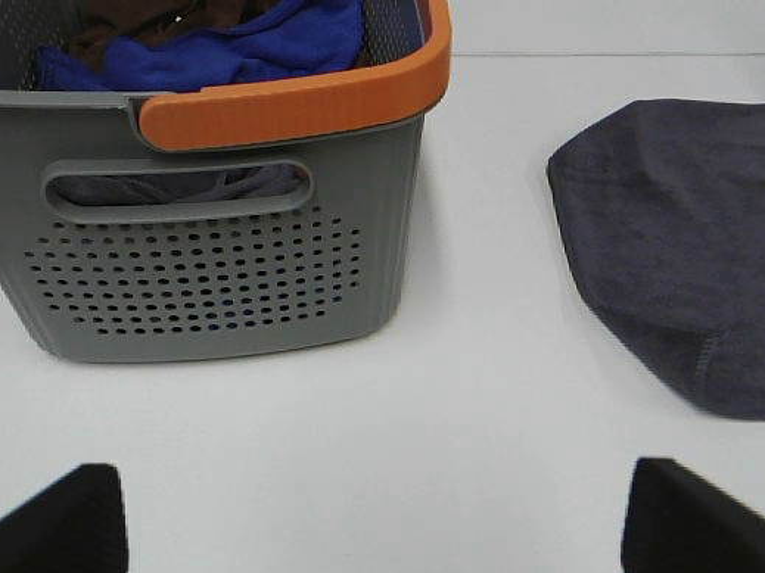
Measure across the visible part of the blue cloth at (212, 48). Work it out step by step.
Actual span ≈ 23.5 cm
Edge pixels: (39, 72), (362, 28)
Apparent span = √((362 - 39)² + (72 - 28)²) = 326 px
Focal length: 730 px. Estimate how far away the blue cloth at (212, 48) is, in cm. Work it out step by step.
Depth = focal length × actual span / apparent span = 730 × 23.5 / 326 = 52.6 cm
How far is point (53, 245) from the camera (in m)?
0.358
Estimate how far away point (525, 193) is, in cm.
56.6
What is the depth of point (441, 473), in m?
0.402
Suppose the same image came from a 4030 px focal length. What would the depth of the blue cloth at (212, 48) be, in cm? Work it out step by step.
Depth = focal length × actual span / apparent span = 4030 × 23.5 / 326 = 290.5 cm
